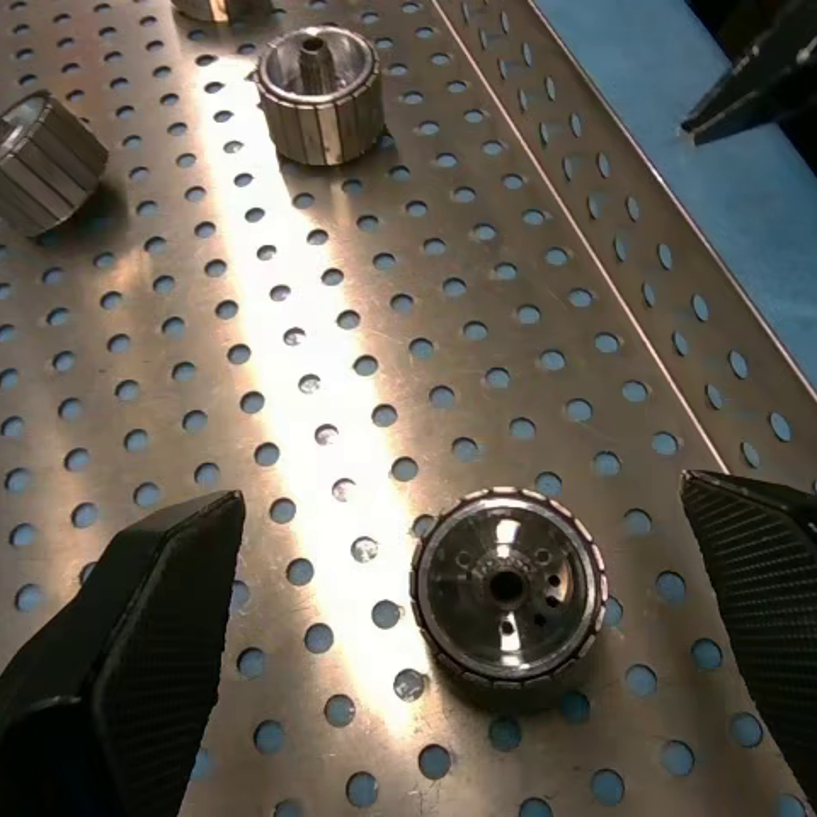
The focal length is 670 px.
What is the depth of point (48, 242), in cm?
20.7
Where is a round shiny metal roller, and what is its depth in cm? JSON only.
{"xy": [320, 92], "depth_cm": 19.0}
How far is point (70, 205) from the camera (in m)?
0.197
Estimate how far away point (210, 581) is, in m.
0.089
